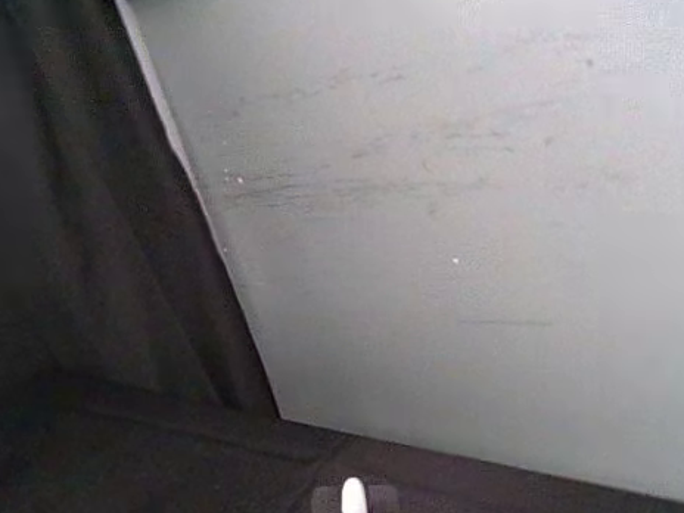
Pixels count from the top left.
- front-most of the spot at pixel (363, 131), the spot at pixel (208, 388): The spot at pixel (363, 131)
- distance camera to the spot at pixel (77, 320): 35.5 inches
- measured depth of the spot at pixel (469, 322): 31.2 inches
